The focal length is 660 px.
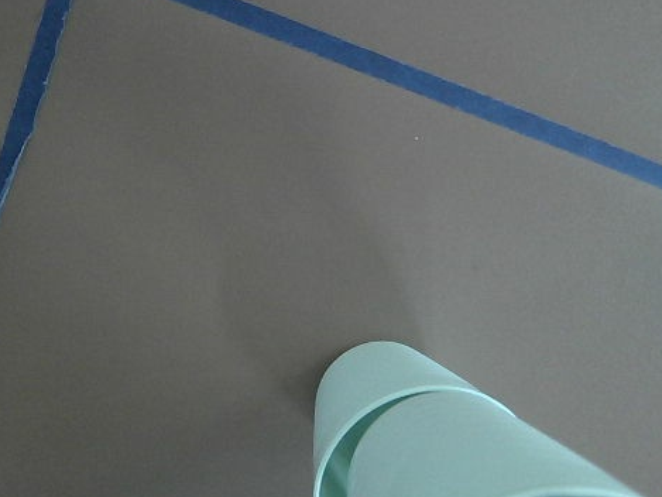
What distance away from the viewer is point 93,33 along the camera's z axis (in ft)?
0.836

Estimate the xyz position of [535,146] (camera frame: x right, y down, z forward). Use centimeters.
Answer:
(8.9, -4.5, 28.9)

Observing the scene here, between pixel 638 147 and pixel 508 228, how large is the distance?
69 millimetres

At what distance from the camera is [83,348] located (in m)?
0.273

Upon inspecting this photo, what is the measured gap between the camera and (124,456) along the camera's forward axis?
0.283 m

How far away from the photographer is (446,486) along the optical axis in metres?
0.153

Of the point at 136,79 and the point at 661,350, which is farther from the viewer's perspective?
the point at 661,350

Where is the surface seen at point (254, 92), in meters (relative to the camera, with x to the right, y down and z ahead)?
(-0.031, -0.064, 0.268)

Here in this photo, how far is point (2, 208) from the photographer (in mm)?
260

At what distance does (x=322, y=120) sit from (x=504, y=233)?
9.5 centimetres

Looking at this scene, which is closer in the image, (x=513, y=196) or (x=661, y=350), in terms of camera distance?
(x=513, y=196)

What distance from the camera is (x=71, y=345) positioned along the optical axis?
272mm

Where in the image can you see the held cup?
(511, 487)

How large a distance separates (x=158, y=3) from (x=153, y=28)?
0.40 inches

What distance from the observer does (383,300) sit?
289mm

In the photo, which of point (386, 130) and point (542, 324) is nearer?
point (386, 130)

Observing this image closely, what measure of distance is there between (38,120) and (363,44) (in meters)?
0.134

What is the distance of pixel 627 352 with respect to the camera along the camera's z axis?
1.018ft
